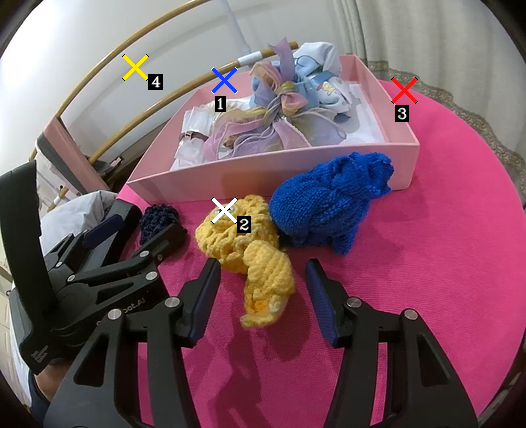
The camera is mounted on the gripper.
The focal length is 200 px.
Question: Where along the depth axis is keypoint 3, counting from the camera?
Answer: about 20.3cm

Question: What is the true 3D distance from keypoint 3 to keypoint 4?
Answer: about 147.7cm

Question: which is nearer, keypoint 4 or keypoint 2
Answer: keypoint 2

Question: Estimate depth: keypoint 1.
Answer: about 29.9cm

